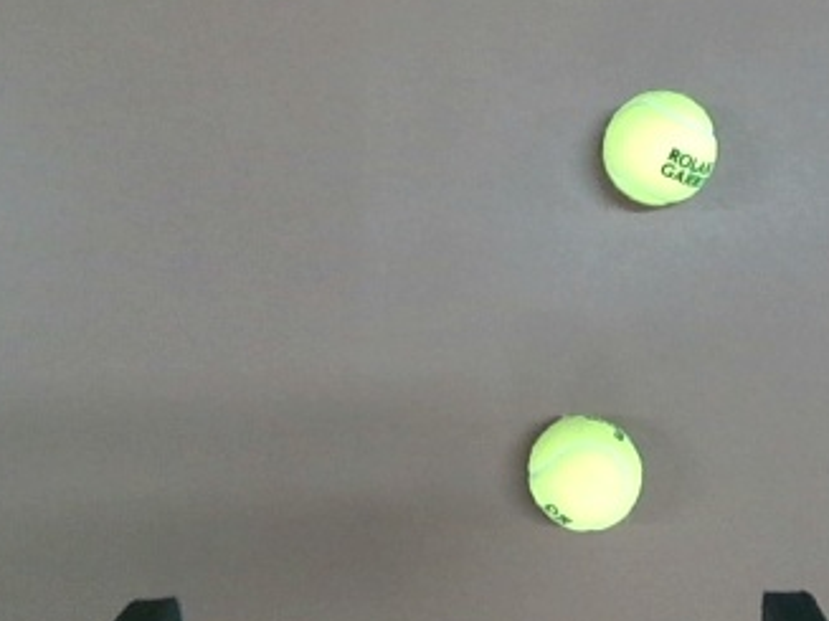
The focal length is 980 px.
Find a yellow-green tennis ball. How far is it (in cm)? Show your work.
Position in the image: (586, 472)
Edge pixels: (543, 432), (624, 512)
Apparent span = √((624 - 543)² + (512 - 432)²) = 114 px
Physical span ≈ 6.6 cm
Distance from the camera = focal length · physical span / apparent span = 980 · 6.6 / 114 = 56.7 cm
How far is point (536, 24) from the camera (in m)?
0.623
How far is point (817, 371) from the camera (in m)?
0.623
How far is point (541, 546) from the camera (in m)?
0.619
